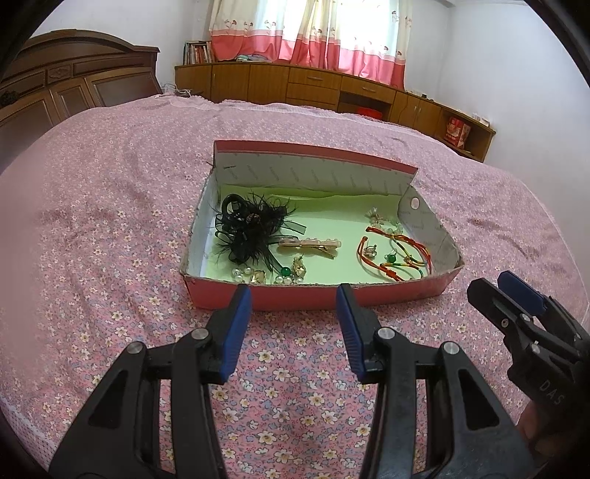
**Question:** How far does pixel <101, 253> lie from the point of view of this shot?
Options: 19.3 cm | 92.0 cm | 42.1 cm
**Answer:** 19.3 cm

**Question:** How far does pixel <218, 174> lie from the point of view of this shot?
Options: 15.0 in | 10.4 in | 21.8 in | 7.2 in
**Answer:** 10.4 in

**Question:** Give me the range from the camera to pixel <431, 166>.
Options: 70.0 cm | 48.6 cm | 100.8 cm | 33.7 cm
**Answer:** 48.6 cm

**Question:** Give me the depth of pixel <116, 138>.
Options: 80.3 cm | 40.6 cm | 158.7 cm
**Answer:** 40.6 cm

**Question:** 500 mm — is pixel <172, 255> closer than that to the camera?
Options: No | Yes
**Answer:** Yes

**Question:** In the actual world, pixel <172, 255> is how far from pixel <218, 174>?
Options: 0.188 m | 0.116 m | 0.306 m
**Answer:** 0.116 m

